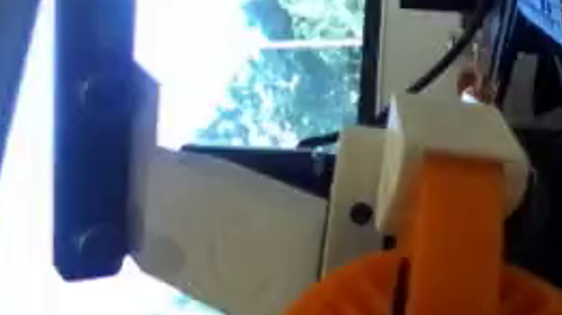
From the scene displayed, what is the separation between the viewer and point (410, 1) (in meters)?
1.578

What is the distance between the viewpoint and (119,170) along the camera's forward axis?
331 mm

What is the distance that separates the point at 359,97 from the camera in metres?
2.092

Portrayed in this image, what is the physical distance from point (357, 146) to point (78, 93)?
0.113 m

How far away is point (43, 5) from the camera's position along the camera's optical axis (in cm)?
220.3

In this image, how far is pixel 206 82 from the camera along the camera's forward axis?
7.272 ft

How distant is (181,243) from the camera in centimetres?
32.5

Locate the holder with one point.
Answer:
(447, 144)

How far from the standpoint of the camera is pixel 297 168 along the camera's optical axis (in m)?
0.352

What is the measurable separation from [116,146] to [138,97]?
2.1 centimetres

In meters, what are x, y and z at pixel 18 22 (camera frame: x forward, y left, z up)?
(2.193, 0.653, 0.337)

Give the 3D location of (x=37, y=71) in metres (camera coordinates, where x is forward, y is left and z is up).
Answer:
(2.139, 0.596, 0.209)

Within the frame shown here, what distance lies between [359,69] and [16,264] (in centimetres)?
97.1

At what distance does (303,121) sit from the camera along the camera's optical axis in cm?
214.2
